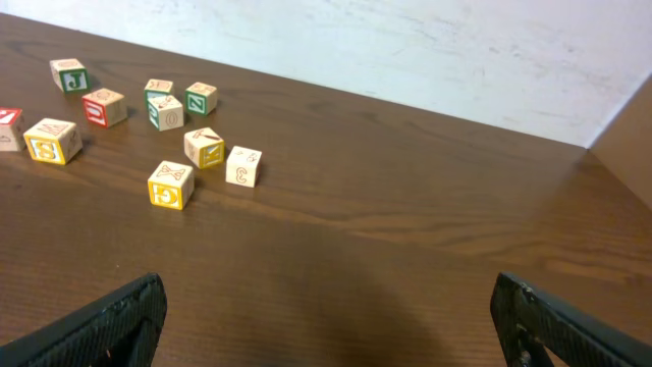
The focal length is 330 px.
1. Measured only along the gripper's pointing direction, how far away from the fingertips is the squared-up cube at (170, 182)?
19.1 cm.
2. Is the squared-up cube at (170, 182) located on the left relative to the gripper in this image? Return a boolean.
True
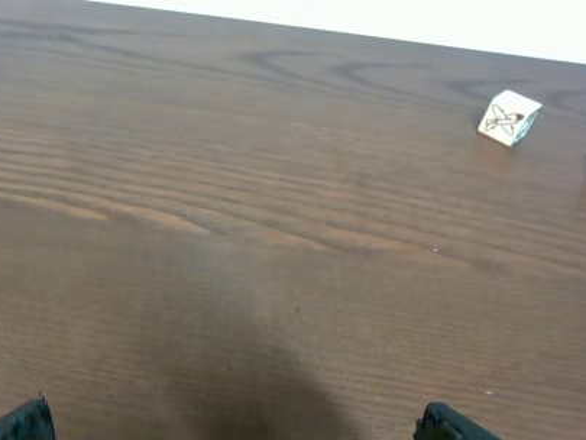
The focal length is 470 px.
3. Measured only along the gripper's pointing direction, how far away from the fingertips is the squared-up cube at (511, 113)?
30.9 cm.
4. Is the squared-up cube at (511, 113) located on the left relative to the gripper in this image? Return a boolean.
False
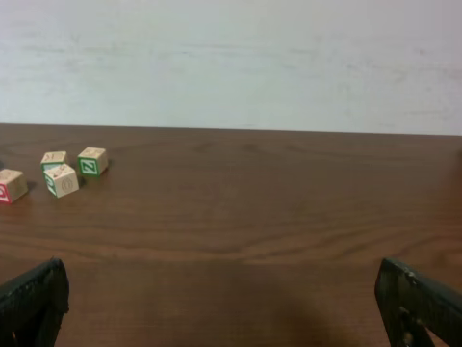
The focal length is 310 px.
5. Measured only along the gripper's pointing direction, how far away from the fingertips is the squared-up cube at (6, 183)?
26.3 cm.
6. Is the squared-up cube at (6, 183) located on the left relative to the gripper in this image? Return a boolean.
True
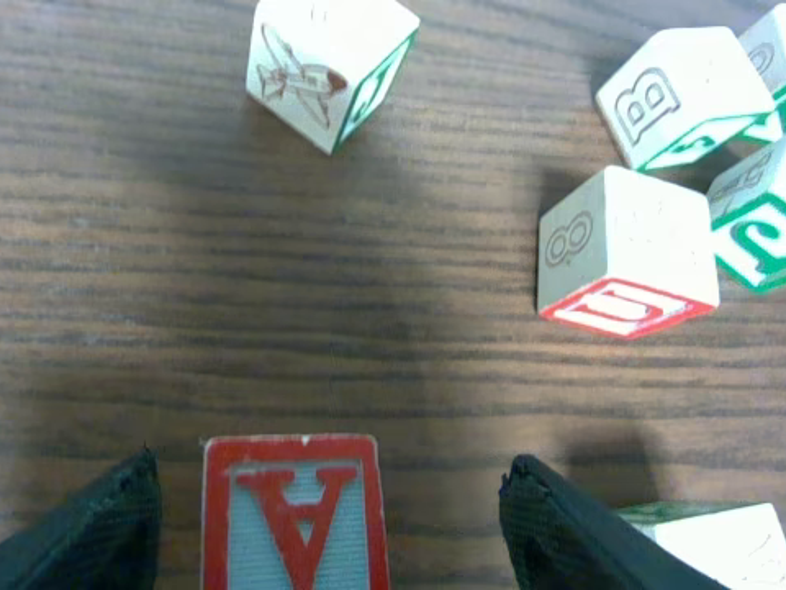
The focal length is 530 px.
7. Measured only along the gripper's pointing direction, how far away from the fingertips is the squared-up cube at (629, 276)?
3.8 cm.
8. Is the pale cube at (781, 199) located on the left relative to the gripper in this image? Return a boolean.
False
